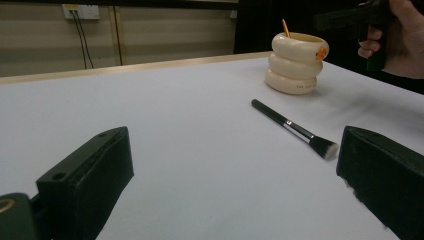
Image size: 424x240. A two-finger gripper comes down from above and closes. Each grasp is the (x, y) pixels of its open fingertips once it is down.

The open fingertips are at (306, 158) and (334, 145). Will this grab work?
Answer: No

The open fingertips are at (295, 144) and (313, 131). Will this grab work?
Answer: Yes

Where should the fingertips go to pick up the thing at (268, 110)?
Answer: [[279, 132], [296, 122]]

